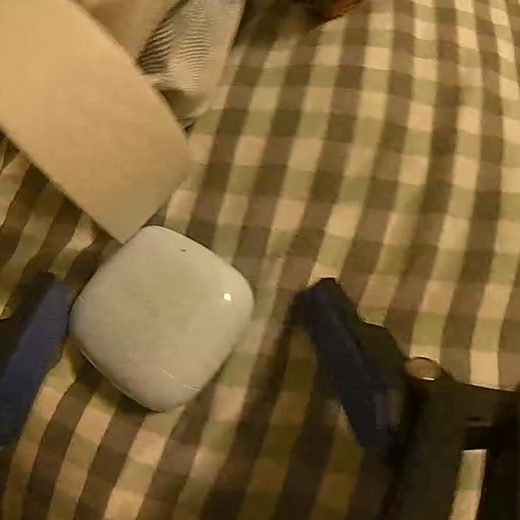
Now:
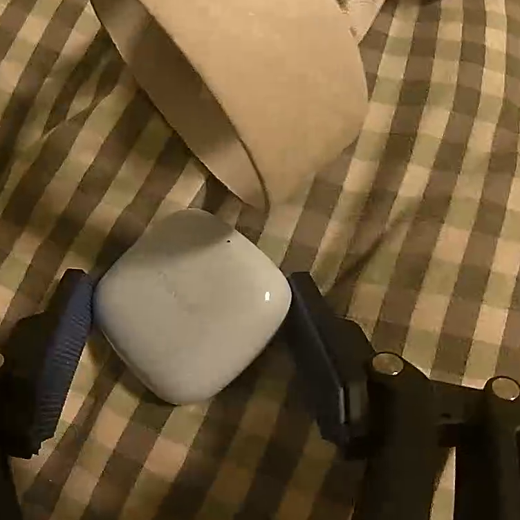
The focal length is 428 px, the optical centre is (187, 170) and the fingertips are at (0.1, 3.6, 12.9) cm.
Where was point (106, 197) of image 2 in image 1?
[17, 250]
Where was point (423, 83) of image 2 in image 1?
[295, 113]
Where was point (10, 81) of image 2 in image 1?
out of view
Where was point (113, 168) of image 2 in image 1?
[21, 225]
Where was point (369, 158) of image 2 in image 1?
[239, 194]
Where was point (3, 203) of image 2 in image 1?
out of view
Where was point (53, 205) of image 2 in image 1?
out of view
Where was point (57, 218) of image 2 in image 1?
out of view
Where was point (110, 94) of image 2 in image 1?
[13, 161]
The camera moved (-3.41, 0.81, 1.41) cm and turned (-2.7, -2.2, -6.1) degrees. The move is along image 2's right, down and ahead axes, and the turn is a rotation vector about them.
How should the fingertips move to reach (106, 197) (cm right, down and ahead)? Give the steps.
Same point in image 1: (17, 250)
Lens distortion: too large to triangulate
Depth by eye ≈ 13.5 cm
Right of the camera = (x - centre x) * depth / focal length = (106 - 187) * 13.5 / 428 = -2.6 cm
Down from the camera = (y - centre y) * depth / focal length = (197 - 170) * 13.5 / 428 = 0.9 cm
From the fingertips = (right, down, depth) - fingertips = (-2.6, 0.9, 13.5) - (0.1, 3.6, 12.9) = (-2.7, -2.7, 0.6) cm
Would the fingertips close on that exact spot? no
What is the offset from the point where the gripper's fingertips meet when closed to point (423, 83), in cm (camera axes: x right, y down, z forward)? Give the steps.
Same point in image 1: (295, 113)
Lens distortion: too large to triangulate
Depth by eye ≈ 12.1 cm
Right of the camera ≈ 7.6 cm
Down from the camera ≈ -2.8 cm
From the fingertips = (right, down, depth) - fingertips = (7.6, -2.8, 12.1) - (0.1, 3.6, 12.9) = (7.5, -6.4, -0.8) cm
Would the fingertips close on that exact spot? no
